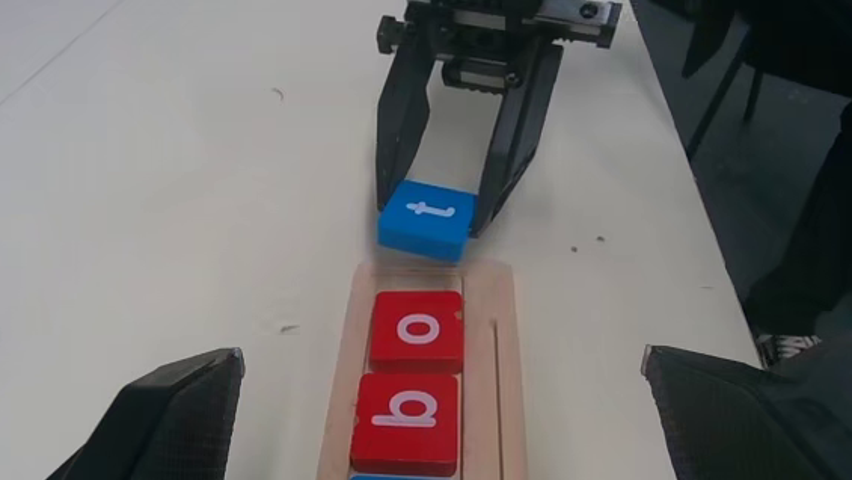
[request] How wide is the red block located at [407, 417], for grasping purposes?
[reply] approximately 0.029 m
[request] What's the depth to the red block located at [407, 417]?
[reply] approximately 0.175 m
